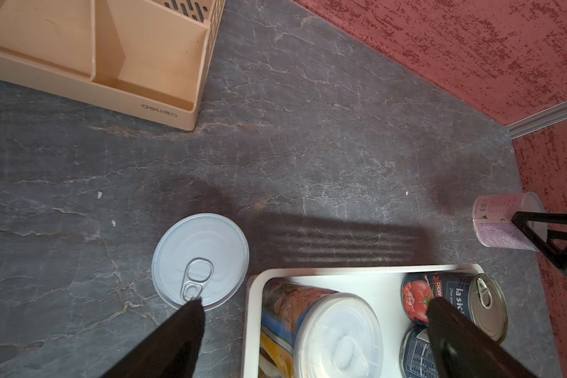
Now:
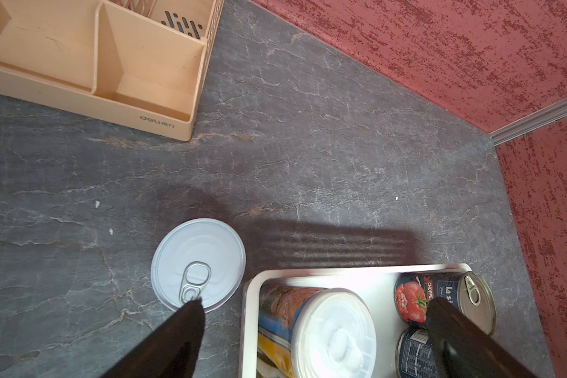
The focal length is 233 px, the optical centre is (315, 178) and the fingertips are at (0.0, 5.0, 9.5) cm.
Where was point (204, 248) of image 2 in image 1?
[207, 244]
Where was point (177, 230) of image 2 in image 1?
[179, 225]
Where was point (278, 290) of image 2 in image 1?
[282, 289]
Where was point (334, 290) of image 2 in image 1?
[340, 296]
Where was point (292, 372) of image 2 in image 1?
out of view
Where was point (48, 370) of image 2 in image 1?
[52, 360]
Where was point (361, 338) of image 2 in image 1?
[368, 347]
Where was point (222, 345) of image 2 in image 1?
[225, 339]
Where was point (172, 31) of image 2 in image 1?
[174, 13]
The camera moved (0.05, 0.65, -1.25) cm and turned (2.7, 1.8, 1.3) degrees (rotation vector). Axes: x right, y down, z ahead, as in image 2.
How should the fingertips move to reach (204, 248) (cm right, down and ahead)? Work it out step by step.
In image 1: (207, 244)
Lens distortion: small
Without the rotation = (207, 244) rotated by (-2.7, -1.8, -1.3) degrees = (198, 260)
Shift in y = 260 - 248 = 12 px
Pixels from centre = 260 - 178 = 82 px
Depth = (focal length × move down - pixels from centre × move ahead) / shift = (233 × 0.65 - 82 × (-1.25)) / 12 = (151.45 - (-102.5)) / 12 = 253.95 / 12 = 21.2 cm
Right of the camera ≈ -10.0 cm
Down from the camera ≈ 5.9 cm
Offset = (right, down, depth) - fingertips = (-10.0, 5.9, 21.2) - (0.0, 5.0, 9.5) = (-10.0, 0.9, 11.7) cm
If I closed now, would that point be between the fingertips? no
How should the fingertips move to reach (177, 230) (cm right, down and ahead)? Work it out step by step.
In image 1: (179, 225)
Lens distortion: small
Without the rotation = (179, 225) rotated by (-2.7, -1.8, -1.3) degrees = (169, 241)
Shift in y = 241 - 230 = 11 px
Pixels from centre = 241 - 178 = 63 px
Depth = (focal length × move down - pixels from centre × move ahead) / shift = (233 × 0.65 - 63 × (-1.25)) / 11 = (151.45 - (-78.75)) / 11 = 230.2 / 11 = 20.9 cm
Right of the camera ≈ -12.4 cm
Down from the camera ≈ 4.4 cm
Offset = (right, down, depth) - fingertips = (-12.4, 4.4, 20.9) - (0.0, 5.0, 9.5) = (-12.4, -0.6, 11.4) cm
If I closed now, would that point be between the fingertips? no
